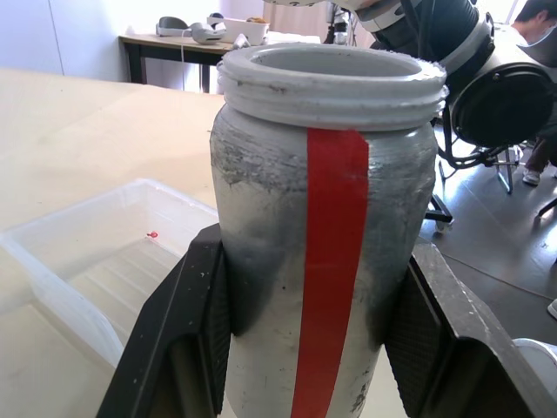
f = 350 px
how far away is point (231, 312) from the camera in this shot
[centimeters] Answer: 7.8
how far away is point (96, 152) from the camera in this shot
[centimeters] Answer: 39.2
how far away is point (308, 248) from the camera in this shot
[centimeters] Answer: 6.0
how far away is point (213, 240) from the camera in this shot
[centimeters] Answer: 7.7
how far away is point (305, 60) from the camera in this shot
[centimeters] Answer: 7.8
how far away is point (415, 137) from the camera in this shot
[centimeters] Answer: 6.0
